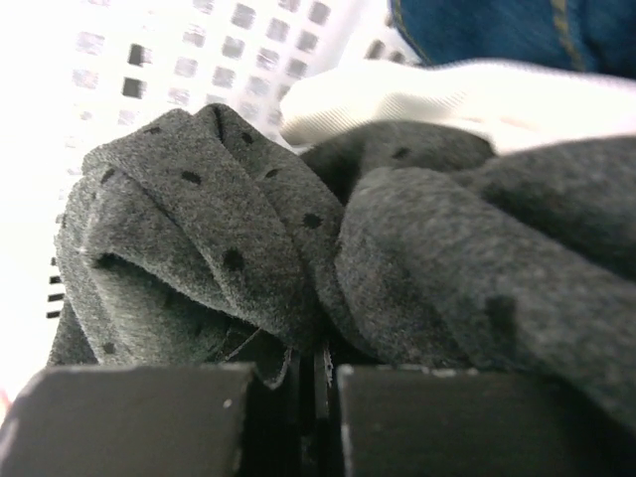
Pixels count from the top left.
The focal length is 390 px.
the spot at (556, 188) or the spot at (149, 302) nearer camera: the spot at (556, 188)
the spot at (510, 189) depth from viewpoint: 7.2 cm
depth difference (the spot at (244, 289) farther than the spot at (192, 423)): 5.3 cm
the spot at (132, 256) depth (from camera): 8.4 cm
the spot at (289, 344) distance from viewpoint: 8.9 cm
